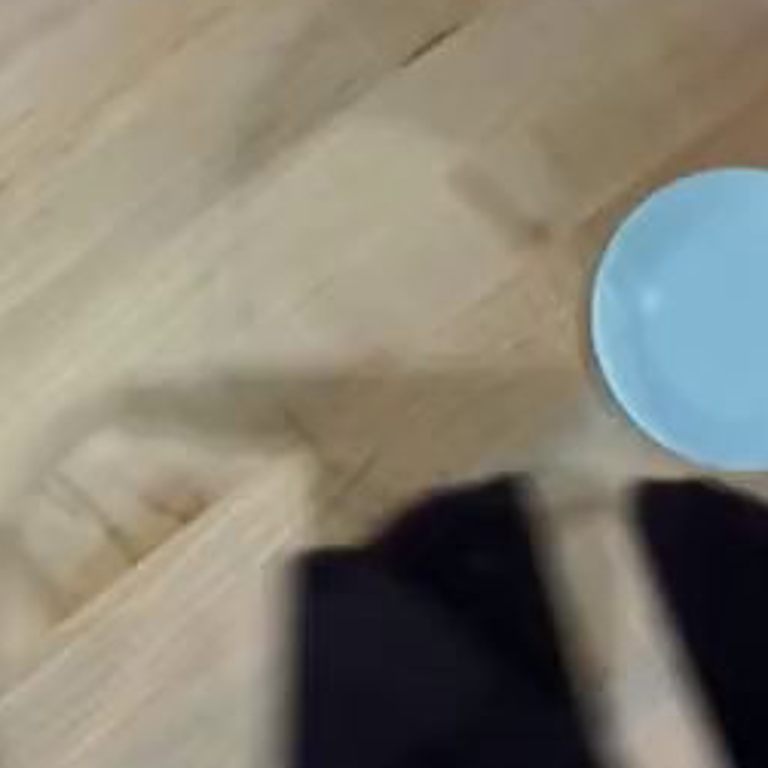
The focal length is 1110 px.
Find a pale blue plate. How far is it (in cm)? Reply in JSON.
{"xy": [745, 304], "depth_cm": 42.2}
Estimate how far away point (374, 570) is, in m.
0.164
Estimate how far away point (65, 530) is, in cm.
41.7
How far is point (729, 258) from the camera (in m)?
0.423
